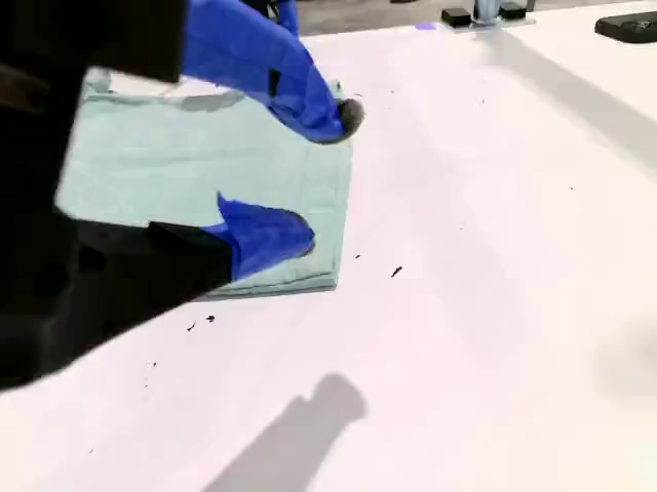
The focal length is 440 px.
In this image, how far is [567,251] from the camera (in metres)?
0.154

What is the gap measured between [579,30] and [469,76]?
0.138 m

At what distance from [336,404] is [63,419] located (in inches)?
2.88

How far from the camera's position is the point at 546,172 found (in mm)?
197

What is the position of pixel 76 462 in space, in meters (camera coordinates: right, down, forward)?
(-0.067, 0.061, 0.111)

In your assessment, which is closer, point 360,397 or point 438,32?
point 360,397

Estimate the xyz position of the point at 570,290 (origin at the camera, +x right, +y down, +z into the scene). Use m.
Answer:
(0.068, 0.018, 0.139)

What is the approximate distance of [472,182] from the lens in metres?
0.197

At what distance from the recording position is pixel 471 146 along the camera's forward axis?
0.740 feet

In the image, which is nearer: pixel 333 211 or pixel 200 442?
pixel 200 442

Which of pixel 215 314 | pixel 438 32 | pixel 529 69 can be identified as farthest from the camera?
pixel 438 32

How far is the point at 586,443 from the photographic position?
0.102 m

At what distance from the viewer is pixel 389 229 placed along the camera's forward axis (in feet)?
0.572

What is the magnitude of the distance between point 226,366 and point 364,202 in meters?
0.096

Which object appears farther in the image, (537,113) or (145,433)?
(537,113)

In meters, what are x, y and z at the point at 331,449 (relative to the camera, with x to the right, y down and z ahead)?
(-0.005, 0.055, 0.106)

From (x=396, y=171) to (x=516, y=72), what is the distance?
0.159 metres

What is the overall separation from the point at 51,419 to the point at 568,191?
0.195m

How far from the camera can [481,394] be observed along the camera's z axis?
113mm

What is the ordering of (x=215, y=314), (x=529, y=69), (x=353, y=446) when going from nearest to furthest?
(x=353, y=446), (x=215, y=314), (x=529, y=69)

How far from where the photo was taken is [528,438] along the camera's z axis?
10.3 centimetres

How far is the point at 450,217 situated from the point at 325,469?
11.0 centimetres

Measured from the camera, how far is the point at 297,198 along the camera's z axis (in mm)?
200
